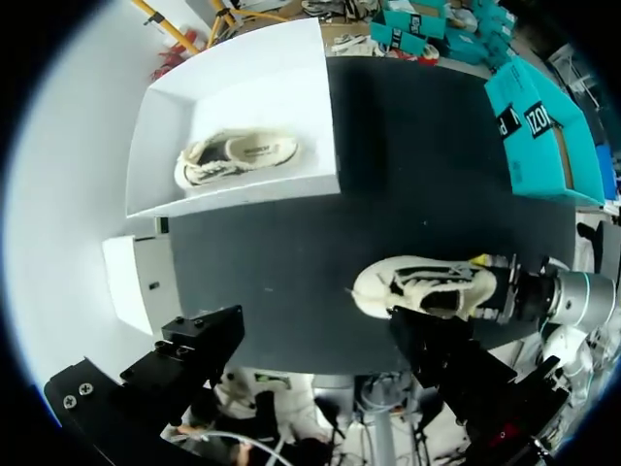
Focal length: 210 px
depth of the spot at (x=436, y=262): 30 centimeters
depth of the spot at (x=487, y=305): 31 centimeters
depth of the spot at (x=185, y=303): 41 centimeters
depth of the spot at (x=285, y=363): 38 centimeters
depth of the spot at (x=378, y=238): 33 centimeters
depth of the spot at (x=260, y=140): 32 centimeters
